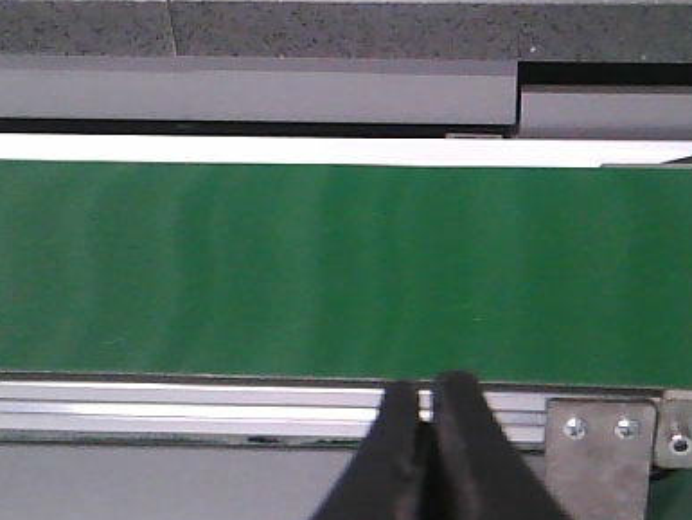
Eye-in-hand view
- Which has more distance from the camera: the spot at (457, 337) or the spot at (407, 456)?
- the spot at (457, 337)
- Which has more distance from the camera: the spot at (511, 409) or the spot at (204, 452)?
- the spot at (204, 452)
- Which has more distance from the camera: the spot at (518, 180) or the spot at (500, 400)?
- the spot at (518, 180)
